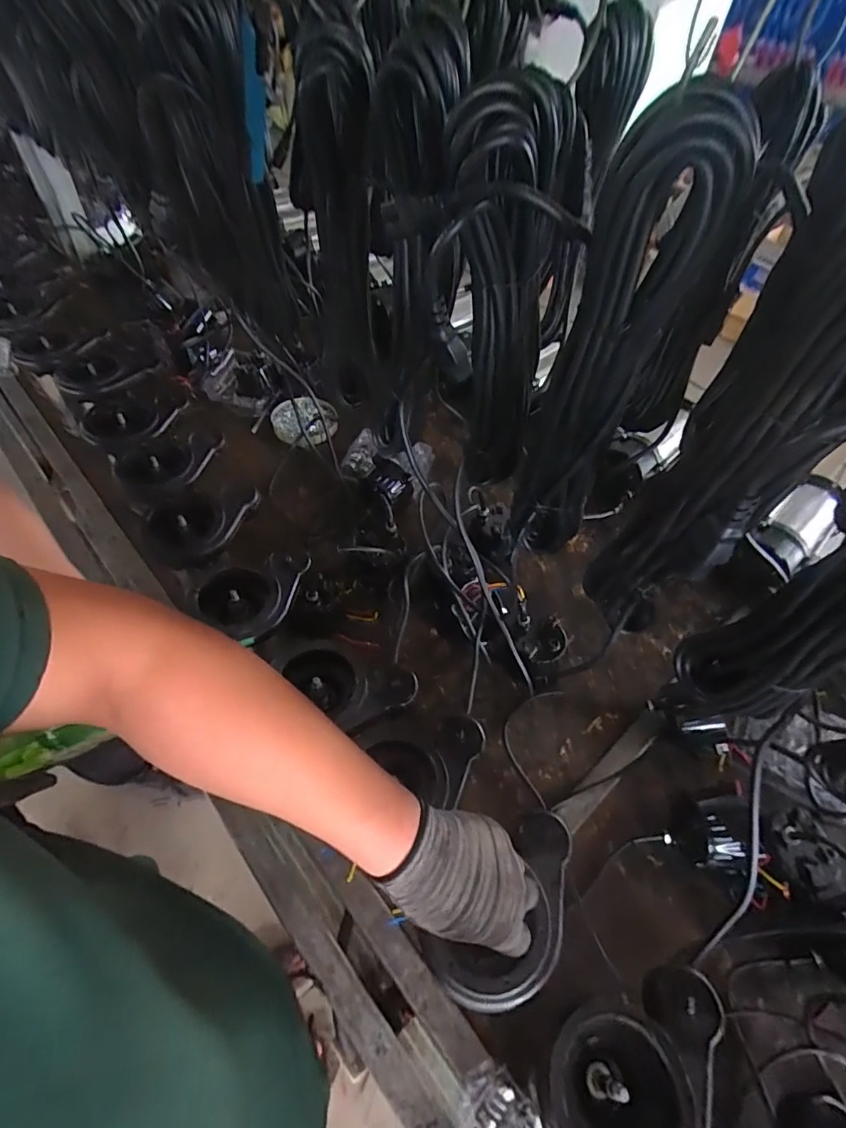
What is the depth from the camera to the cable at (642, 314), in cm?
35.9
